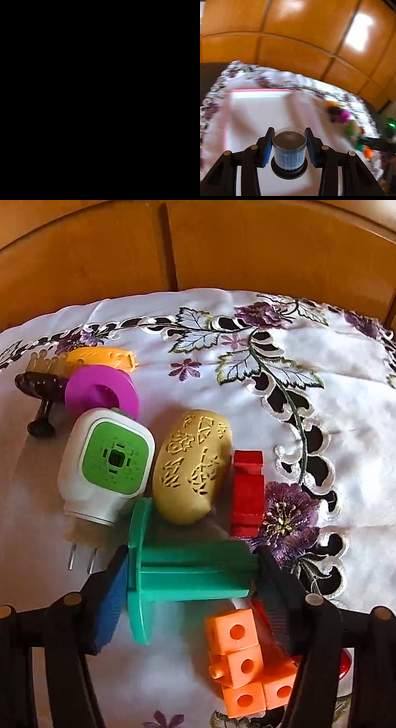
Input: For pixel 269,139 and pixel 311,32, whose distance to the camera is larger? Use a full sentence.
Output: Depth comparison of pixel 269,139 and pixel 311,32: the farther is pixel 311,32.
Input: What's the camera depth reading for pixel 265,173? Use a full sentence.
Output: The camera depth at pixel 265,173 is 12.7 cm.
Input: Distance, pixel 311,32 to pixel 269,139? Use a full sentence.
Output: A string stretched from pixel 311,32 to pixel 269,139 would measure 44.5 cm.
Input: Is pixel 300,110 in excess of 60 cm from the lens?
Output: no
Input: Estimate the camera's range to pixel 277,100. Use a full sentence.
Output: Relative to the camera, pixel 277,100 sits at a depth of 27.4 cm.
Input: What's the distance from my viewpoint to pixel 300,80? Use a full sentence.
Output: Along the camera's viewing axis, pixel 300,80 is 42.0 cm out.
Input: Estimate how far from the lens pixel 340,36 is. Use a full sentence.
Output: Pixel 340,36 is at a depth of 35.8 cm.
